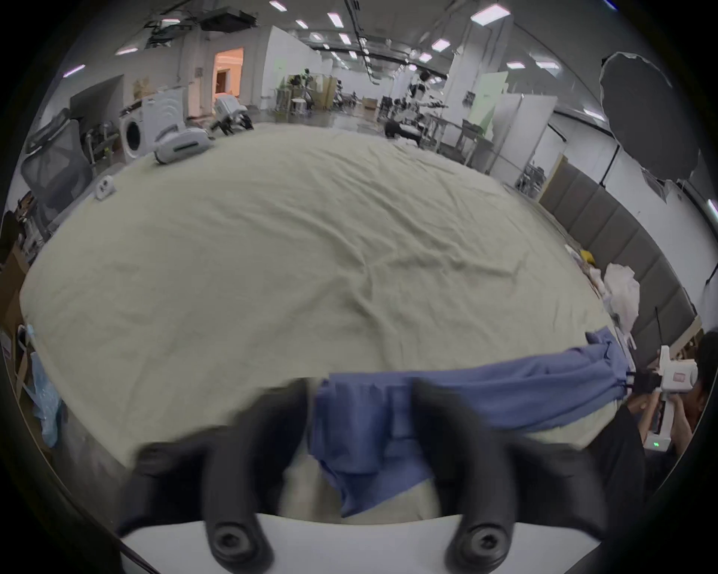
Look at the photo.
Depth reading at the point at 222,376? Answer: 12.8 centimeters
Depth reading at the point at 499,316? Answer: 22.7 centimeters
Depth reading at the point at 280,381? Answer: 13.7 centimeters
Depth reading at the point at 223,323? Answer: 15.4 centimeters
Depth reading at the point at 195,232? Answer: 21.1 centimeters
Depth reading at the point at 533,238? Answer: 46.6 centimeters
